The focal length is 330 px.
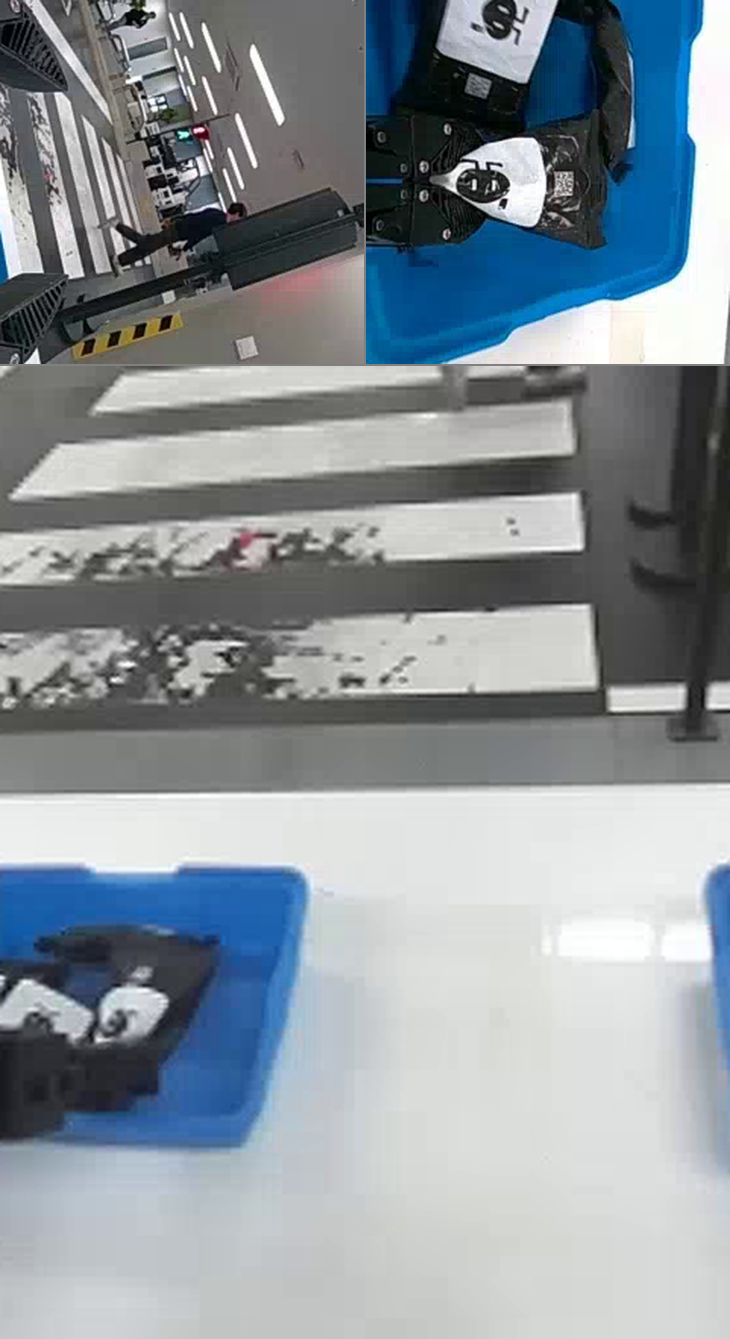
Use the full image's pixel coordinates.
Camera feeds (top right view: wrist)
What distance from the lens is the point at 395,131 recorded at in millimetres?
142

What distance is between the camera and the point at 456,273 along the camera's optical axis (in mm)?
248

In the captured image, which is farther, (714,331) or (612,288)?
(714,331)

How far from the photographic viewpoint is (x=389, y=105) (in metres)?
0.212

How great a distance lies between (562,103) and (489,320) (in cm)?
17.2

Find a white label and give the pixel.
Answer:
(563, 184)

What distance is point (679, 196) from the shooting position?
0.860 feet

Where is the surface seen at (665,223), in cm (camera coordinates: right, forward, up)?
(10.0, 27.0, -3.6)

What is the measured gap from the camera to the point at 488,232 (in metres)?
0.288

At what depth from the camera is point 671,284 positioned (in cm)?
37.6

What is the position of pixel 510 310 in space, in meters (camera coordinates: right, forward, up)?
(-0.023, 0.218, -0.083)

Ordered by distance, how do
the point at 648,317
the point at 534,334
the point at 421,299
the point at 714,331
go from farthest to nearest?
the point at 714,331 → the point at 648,317 → the point at 534,334 → the point at 421,299

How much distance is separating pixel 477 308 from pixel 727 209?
1.098ft

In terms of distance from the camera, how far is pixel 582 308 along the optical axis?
32.7 cm

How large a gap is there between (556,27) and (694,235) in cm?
28.0

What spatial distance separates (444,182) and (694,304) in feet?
1.204

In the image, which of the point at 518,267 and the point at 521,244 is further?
the point at 521,244

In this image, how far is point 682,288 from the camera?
0.386 m
